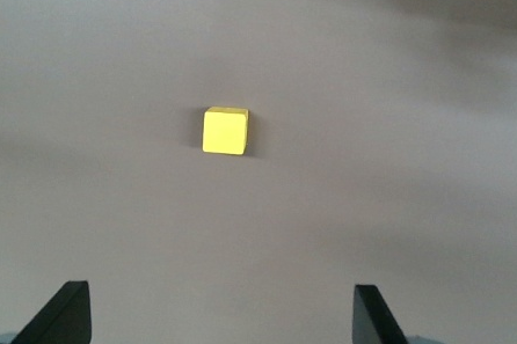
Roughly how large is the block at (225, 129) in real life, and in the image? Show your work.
Real span ≈ 5.4 cm
Edge pixels: (223, 153), (227, 108)
Span in pixels = √((227 − 223)² + (153 − 108)²) = 45 px
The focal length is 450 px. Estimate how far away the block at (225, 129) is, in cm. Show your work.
Distance = focal length × real span ÷ span in pixels = 450 × 5.4 ÷ 45 = 54.0 cm
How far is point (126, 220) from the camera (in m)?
0.621
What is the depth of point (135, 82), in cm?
58.4
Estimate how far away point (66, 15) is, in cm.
57.1
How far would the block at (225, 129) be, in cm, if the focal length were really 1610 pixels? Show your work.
Distance = focal length × real span ÷ span in pixels = 1610 × 5.4 ÷ 45 = 193.2 cm
